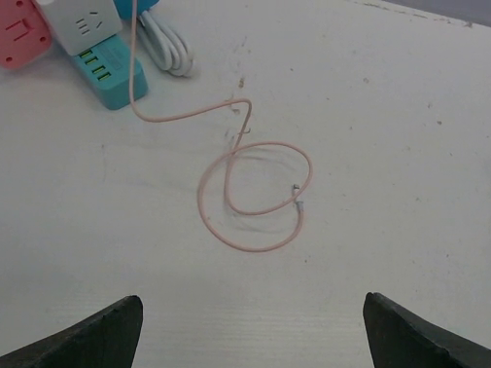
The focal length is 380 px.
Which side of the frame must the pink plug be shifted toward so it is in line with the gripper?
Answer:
right
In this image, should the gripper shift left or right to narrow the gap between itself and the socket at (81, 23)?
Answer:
left
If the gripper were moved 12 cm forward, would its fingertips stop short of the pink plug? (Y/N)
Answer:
Y
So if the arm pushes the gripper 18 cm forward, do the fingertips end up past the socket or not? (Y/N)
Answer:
N
